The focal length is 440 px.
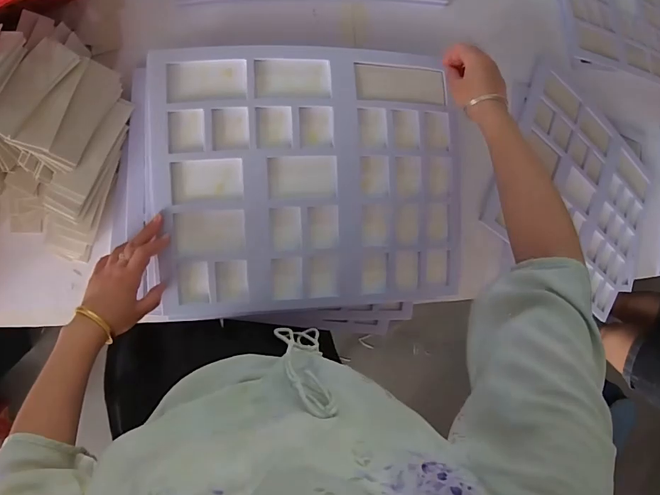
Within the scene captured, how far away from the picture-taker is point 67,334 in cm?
41.0

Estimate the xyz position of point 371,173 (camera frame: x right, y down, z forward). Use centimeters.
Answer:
(5.7, -9.8, 57.9)

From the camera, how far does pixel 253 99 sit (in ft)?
1.732

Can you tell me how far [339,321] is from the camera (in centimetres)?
65.1

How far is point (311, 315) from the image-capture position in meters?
0.635

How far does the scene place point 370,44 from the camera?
2.059 feet

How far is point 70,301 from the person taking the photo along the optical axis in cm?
56.2

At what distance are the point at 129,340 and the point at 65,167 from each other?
15.15 inches

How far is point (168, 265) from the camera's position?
1.745ft

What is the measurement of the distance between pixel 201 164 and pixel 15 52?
281 mm

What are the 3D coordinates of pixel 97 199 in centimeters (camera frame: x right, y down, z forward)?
(-30.4, -6.7, 51.6)

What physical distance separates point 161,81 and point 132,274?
0.250 metres

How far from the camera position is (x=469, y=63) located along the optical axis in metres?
0.507

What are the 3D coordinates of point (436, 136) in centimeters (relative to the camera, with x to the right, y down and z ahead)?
(15.7, -15.7, 60.3)

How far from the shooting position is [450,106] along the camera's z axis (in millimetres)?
604

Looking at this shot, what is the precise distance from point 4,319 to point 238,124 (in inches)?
18.58
